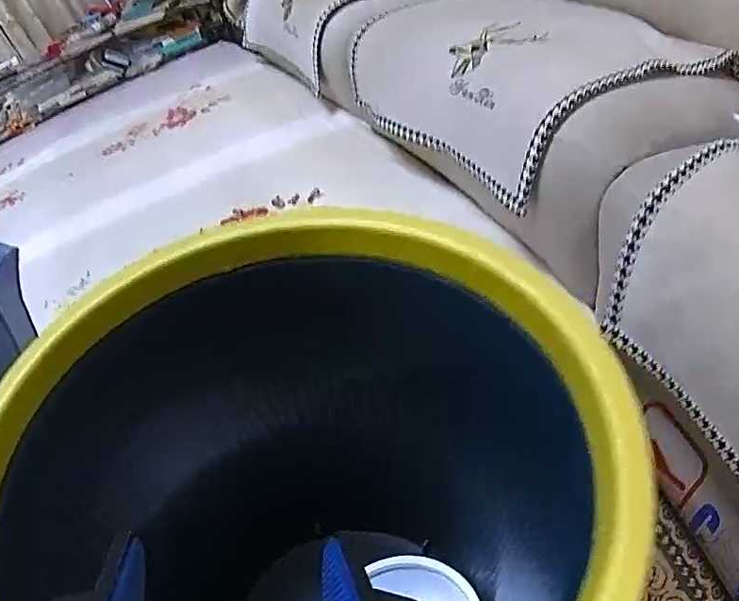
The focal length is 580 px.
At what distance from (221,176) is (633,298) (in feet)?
3.091

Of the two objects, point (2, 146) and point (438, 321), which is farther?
point (2, 146)

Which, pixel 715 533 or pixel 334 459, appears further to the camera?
pixel 715 533

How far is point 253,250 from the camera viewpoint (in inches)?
9.46

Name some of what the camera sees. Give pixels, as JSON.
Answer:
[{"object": "yellow-rimmed bin", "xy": [294, 526]}]

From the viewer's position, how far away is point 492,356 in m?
0.219

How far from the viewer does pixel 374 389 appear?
0.877ft

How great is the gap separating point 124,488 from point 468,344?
6.49 inches

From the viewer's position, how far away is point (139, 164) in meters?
1.422

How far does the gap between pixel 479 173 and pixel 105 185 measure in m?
0.976

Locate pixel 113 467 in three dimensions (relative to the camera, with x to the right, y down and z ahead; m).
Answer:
(-0.113, 0.073, 0.232)

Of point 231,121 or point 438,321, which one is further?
point 231,121

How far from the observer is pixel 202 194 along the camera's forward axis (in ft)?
4.053

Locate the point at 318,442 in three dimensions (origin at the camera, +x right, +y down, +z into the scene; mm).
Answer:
(-25, 71, 285)

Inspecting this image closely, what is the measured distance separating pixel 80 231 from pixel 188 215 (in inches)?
11.49

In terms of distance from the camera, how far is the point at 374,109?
1.154 meters

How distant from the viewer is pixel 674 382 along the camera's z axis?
2.020 feet

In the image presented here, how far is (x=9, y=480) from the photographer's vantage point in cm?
18.0
